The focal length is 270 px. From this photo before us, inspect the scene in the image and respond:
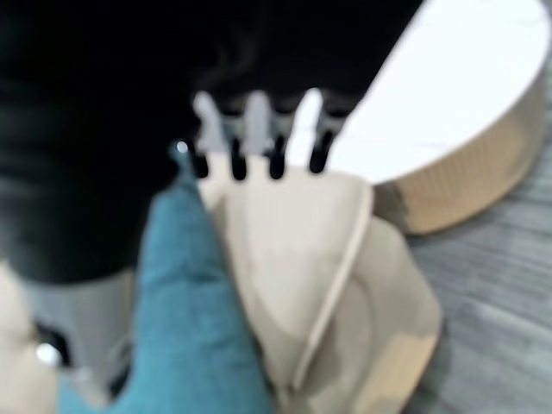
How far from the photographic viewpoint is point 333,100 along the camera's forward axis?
8.5 centimetres

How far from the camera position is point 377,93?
1.819 ft

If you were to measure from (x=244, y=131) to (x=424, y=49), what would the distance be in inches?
23.76

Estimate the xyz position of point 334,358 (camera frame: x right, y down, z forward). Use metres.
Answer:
(0.068, 0.131, 0.260)

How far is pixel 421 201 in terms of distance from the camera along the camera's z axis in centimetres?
48.3

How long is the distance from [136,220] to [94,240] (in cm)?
1.0

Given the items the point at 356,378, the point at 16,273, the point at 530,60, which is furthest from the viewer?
the point at 530,60

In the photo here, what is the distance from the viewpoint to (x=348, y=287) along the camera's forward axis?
243 mm

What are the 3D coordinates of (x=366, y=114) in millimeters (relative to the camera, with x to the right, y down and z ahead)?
(207, -212, 547)

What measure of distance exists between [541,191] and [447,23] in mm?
371

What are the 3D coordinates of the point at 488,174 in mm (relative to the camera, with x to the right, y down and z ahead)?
(382, -77, 462)

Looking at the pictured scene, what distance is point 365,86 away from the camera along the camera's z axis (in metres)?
0.077

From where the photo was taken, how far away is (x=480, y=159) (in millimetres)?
434

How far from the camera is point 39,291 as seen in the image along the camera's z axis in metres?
0.068

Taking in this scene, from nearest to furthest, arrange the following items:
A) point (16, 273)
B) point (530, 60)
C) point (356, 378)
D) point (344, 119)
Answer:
point (16, 273)
point (344, 119)
point (356, 378)
point (530, 60)

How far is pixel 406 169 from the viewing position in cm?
43.7

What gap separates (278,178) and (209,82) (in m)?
0.081

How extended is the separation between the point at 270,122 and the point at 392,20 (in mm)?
65

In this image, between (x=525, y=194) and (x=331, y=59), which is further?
(x=525, y=194)

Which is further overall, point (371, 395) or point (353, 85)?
point (371, 395)

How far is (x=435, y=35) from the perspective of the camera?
0.540 meters

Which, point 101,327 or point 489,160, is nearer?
point 101,327
